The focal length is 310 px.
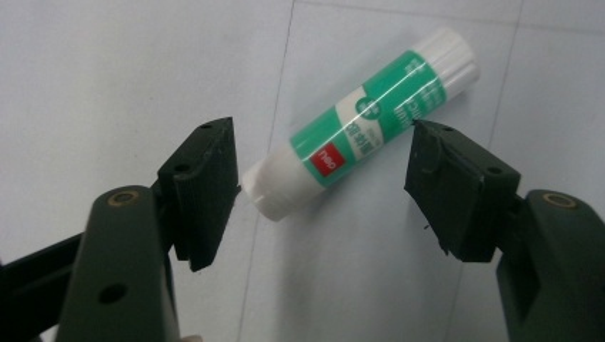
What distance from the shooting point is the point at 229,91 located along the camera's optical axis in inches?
5.68

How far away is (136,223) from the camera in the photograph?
0.07 meters

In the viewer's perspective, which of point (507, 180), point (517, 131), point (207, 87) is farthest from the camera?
point (207, 87)

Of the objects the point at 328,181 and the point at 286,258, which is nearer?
the point at 328,181

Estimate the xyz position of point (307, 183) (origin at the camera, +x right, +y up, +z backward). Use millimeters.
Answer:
(2, -5, -118)

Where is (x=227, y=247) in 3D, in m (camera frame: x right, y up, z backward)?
(-0.036, -0.037, -0.150)

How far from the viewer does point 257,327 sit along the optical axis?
15.0cm

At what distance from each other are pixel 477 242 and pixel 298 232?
8.0 centimetres

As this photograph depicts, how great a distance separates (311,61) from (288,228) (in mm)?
76

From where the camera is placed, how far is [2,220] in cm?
17.0

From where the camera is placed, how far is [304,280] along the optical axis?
145mm

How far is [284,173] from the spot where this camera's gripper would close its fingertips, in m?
0.02

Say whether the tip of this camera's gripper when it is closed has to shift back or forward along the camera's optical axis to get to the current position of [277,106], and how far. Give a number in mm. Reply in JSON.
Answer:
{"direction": "forward", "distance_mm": 33}

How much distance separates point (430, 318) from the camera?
5.34 inches

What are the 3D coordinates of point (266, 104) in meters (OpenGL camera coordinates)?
(-0.017, 0.030, -0.142)

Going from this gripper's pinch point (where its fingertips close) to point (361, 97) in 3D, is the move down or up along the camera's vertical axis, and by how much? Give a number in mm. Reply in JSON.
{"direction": "up", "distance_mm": 22}

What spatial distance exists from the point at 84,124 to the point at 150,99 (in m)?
0.04

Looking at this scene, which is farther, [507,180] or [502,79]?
[502,79]

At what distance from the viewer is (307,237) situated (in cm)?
14.3

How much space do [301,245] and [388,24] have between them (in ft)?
0.34

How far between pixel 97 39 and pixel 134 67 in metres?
0.03

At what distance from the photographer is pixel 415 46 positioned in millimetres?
113

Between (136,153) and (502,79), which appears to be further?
(136,153)

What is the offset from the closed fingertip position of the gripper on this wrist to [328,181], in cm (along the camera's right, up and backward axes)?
(0.5, -0.9, -1.3)

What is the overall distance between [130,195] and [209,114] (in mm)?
77

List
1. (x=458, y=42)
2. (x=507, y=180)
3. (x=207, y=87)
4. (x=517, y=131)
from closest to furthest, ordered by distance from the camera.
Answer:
(x=507, y=180), (x=458, y=42), (x=517, y=131), (x=207, y=87)

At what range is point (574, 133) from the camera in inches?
4.80
